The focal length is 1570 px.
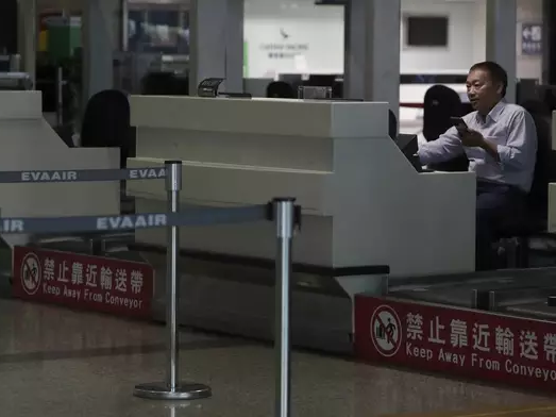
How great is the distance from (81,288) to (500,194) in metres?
2.49

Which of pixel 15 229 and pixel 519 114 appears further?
pixel 519 114

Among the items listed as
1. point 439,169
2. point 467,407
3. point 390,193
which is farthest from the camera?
point 439,169

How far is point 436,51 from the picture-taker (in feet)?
70.6

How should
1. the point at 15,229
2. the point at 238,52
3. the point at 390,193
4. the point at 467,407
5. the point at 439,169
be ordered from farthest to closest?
the point at 238,52 → the point at 439,169 → the point at 390,193 → the point at 467,407 → the point at 15,229

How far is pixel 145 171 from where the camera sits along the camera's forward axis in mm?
6716

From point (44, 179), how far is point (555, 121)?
7.16 feet

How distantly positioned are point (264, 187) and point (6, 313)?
2018 millimetres

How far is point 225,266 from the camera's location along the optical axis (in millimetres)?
8190

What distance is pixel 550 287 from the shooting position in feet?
25.5

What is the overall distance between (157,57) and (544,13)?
14.5ft

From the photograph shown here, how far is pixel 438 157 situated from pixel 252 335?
181 centimetres

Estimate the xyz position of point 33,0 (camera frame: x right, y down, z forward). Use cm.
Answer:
(-246, -209, 1582)

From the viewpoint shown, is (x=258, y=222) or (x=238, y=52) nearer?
(x=258, y=222)

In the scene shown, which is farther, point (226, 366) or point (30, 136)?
point (30, 136)

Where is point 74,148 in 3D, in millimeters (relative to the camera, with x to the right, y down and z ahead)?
(-1287, -381, 9971)

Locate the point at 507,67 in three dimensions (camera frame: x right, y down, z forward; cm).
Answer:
(189, -116, 1295)

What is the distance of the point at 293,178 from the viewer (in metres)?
7.57

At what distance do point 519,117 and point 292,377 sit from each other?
2464 mm

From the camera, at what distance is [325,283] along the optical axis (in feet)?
24.8

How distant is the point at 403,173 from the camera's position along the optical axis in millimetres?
7706

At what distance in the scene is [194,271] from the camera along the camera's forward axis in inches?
332

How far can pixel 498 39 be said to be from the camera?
12.8 meters
